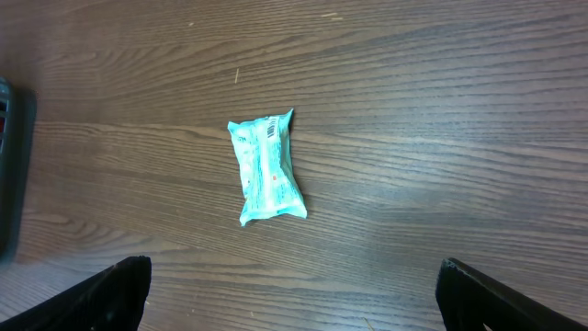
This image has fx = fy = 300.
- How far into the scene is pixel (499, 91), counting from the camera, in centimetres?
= 28.7
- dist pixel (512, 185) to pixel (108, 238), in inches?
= 21.0
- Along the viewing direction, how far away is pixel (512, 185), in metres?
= 0.277
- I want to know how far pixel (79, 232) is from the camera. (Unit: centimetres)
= 48.7
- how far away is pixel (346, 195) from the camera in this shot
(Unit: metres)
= 0.333
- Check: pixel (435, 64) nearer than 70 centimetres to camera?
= yes
